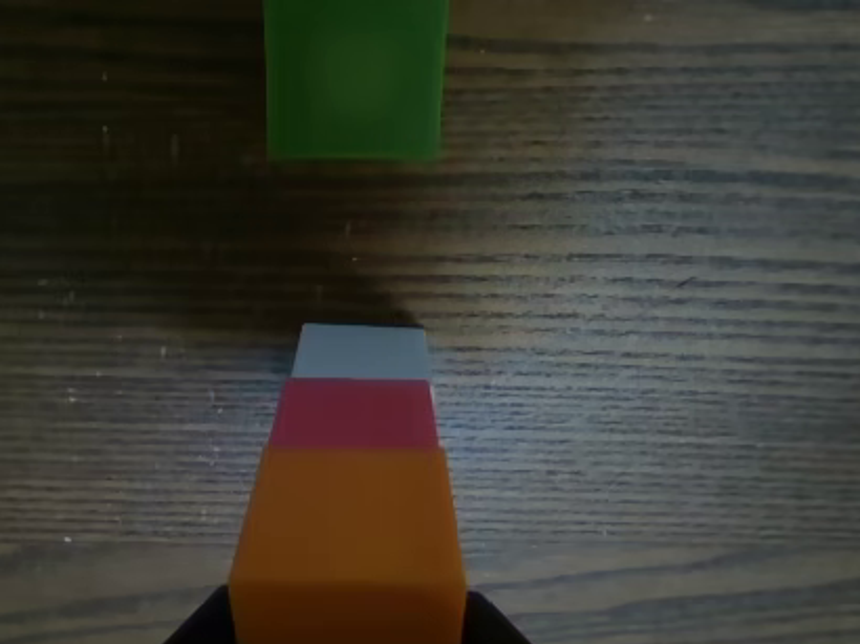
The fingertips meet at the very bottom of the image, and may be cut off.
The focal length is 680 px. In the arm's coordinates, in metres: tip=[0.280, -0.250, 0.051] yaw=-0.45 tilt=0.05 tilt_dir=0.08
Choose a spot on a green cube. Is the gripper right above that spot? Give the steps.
Green cube: at (353, 49)
Spot straight below the gripper: (343, 630)
Error right in the image ≈ 0.002 m
Error up in the image ≈ 0.076 m
Image right, in the arm's axes = (cos(yaw), sin(yaw)) = (cos(-0.45), sin(-0.45)) = (0.900, -0.435)
Image up, in the arm's axes = (-sin(yaw), cos(yaw)) = (0.435, 0.900)
Move = error right × image right + error up × image up = 0.002 × (0.900, -0.435) + 0.076 × (0.435, 0.900) = (0.035, 0.068) m
Target = tip + move = (0.280, -0.250) + (0.035, 0.068) = (0.315, -0.182) m
Length of the move = √(0.035² + 0.068²) = 0.076 m
Lined up (within 0.02 m)? 0.076 ≥ 0.02, so no
